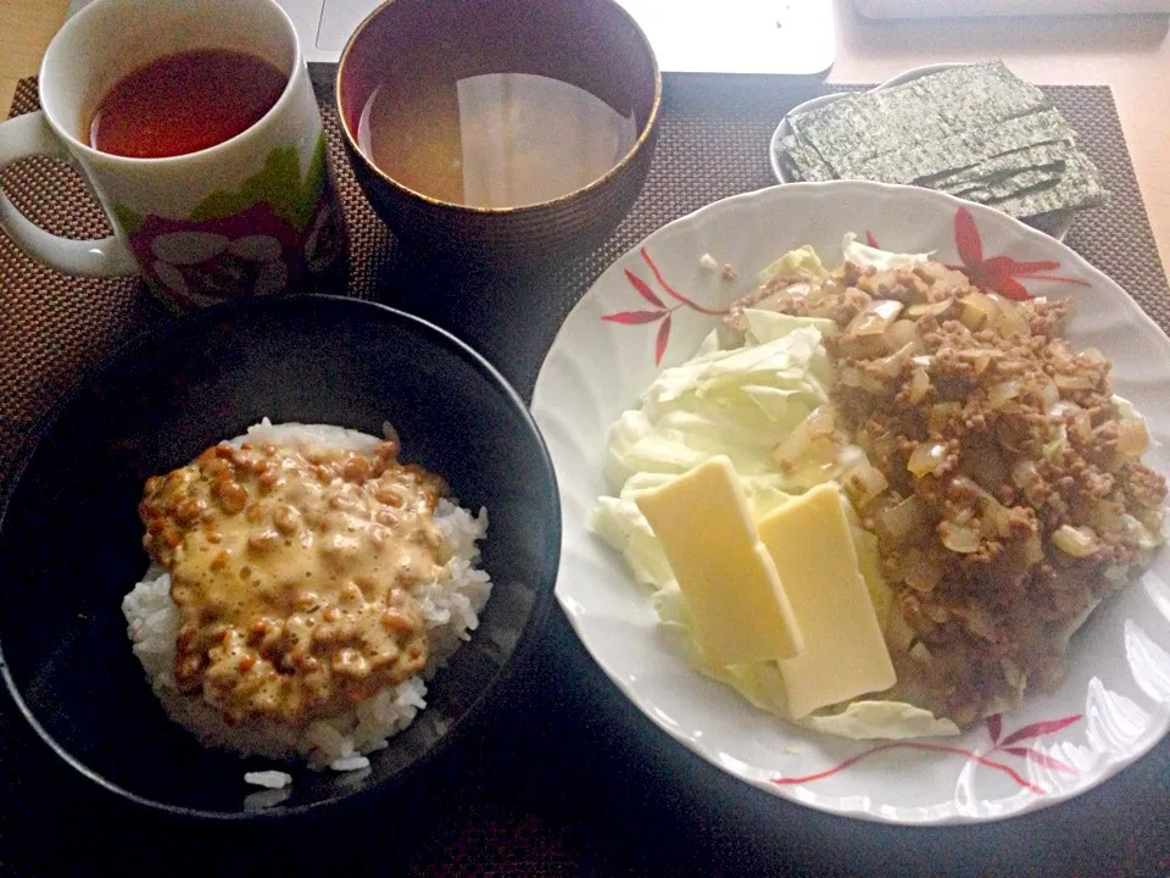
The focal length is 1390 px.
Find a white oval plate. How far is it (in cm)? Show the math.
Location: (897, 79)
Edges: (785, 114), (1073, 216)
Apparent size = √((1073 - 785)² + (216 - 114)²) = 306 px
Real size ≈ 11.3 cm
Depth = focal length × real size / apparent size = 1390 × 11.3 / 306 = 51.3 cm
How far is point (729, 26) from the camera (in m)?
0.556
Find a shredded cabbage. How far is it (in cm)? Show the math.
Location: (747, 437)
Edges: (765, 268), (787, 718)
Apparent size = √((787 - 765)² + (718 - 268)²) = 451 px
Real size ≈ 14.7 cm
Depth = focal length × real size / apparent size = 1390 × 14.7 / 451 = 45.3 cm
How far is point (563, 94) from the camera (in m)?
0.478
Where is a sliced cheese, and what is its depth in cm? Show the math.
Location: (826, 603)
Edges: (804, 495), (843, 700)
Apparent size = √((843 - 804)² + (700 - 495)²) = 209 px
Real size ≈ 6.2 cm
Depth = focal length × real size / apparent size = 1390 × 6.2 / 209 = 41.2 cm
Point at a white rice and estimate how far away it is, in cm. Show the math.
Location: (345, 726)
Edges: (162, 704), (484, 572)
Apparent size = √((484 - 162)² + (704 - 572)²) = 348 px
Real size ≈ 10.1 cm
Depth = focal length × real size / apparent size = 1390 × 10.1 / 348 = 40.3 cm
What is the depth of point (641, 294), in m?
0.471
